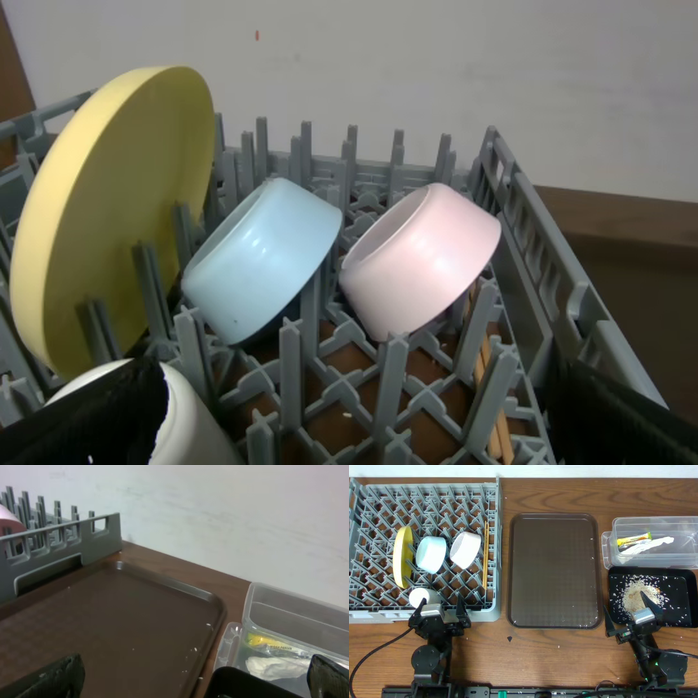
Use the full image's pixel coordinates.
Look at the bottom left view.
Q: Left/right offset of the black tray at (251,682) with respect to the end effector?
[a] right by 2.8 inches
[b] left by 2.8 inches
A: a
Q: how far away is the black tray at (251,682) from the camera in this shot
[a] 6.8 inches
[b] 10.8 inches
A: b
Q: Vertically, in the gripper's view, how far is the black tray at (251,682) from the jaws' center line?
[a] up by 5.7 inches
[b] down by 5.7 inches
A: b
